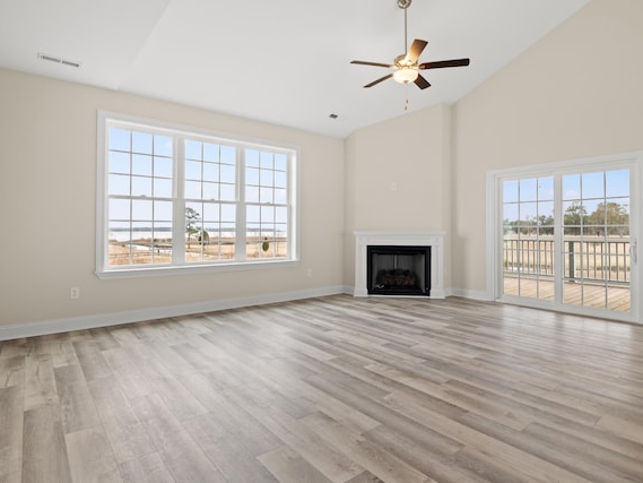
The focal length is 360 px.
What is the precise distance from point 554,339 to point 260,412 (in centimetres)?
313

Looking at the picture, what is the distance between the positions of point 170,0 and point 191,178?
249cm

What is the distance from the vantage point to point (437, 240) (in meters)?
6.10

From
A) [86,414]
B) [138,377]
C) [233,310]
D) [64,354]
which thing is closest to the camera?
[86,414]

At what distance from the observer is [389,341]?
3.68 meters

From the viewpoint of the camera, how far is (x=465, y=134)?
6.13m

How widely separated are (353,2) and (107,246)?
4.01 meters

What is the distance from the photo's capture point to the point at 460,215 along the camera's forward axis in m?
6.25

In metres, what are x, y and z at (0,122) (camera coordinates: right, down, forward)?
(-3.34, -1.23, 3.69)

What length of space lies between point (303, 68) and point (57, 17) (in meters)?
2.69

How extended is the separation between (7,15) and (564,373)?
5.27 meters

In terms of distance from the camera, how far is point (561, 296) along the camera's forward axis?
204 inches

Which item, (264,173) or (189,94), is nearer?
(189,94)

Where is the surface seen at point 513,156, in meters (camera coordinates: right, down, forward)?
(2.90, -1.28, 5.56)

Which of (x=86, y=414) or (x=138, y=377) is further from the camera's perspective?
(x=138, y=377)

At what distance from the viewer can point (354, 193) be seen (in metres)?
6.71

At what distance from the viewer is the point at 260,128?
5.72 meters

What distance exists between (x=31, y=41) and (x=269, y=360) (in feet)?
11.9

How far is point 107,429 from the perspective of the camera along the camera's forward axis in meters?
1.99

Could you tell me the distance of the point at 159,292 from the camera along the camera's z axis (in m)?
4.73

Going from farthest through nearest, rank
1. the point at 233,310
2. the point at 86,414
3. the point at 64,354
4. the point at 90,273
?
1. the point at 233,310
2. the point at 90,273
3. the point at 64,354
4. the point at 86,414

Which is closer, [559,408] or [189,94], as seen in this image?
[559,408]

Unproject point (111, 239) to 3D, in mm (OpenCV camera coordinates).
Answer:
(-2631, -28, 4473)
